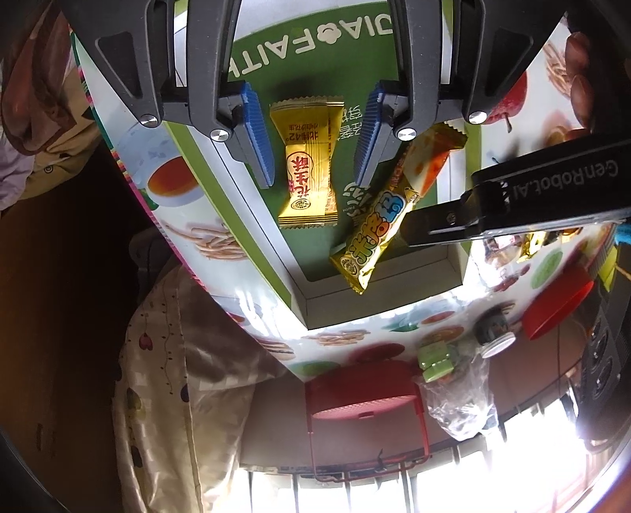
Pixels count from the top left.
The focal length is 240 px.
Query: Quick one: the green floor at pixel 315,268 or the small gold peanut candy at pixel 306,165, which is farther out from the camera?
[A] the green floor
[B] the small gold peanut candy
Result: A
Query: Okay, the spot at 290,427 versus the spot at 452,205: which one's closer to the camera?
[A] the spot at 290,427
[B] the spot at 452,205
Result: B
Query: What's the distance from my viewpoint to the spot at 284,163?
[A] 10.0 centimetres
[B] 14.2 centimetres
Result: B
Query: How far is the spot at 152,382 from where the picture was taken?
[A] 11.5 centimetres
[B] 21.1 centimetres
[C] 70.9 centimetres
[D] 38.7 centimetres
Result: D
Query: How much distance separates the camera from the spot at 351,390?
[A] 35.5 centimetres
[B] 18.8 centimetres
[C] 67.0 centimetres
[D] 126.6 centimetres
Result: A
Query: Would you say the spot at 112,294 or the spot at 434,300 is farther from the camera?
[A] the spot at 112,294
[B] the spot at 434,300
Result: A
